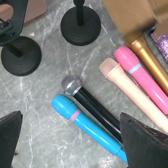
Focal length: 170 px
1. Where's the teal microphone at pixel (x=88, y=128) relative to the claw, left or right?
right
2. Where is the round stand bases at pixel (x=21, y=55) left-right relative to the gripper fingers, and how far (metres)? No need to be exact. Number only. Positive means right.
-0.15
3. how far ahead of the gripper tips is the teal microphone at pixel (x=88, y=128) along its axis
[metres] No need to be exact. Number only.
0.12
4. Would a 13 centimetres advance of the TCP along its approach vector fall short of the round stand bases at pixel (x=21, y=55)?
yes
